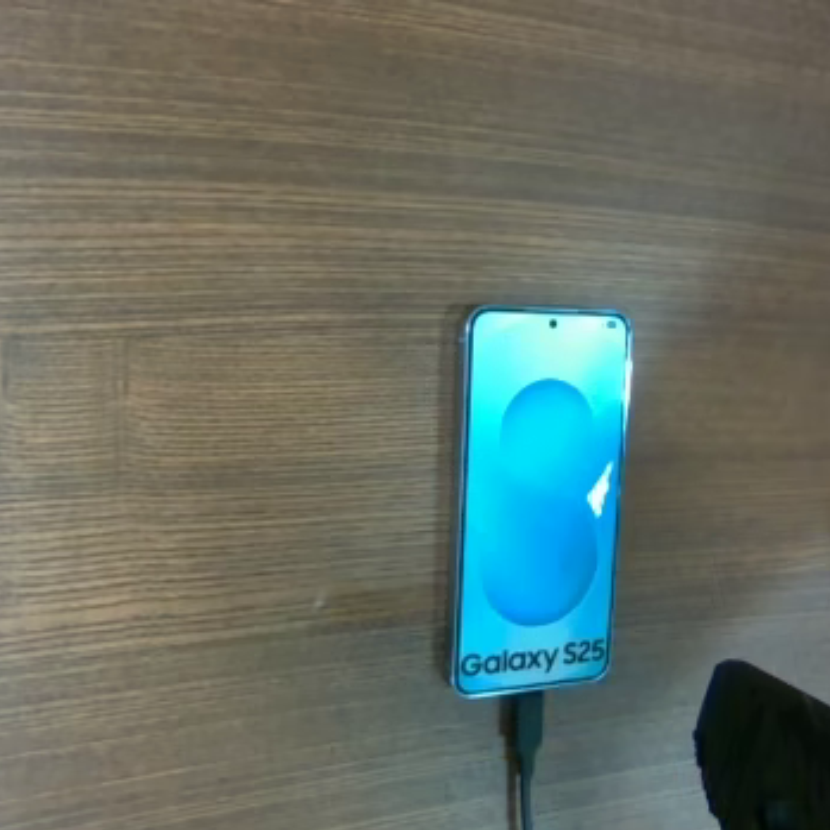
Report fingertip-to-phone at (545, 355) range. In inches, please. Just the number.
9

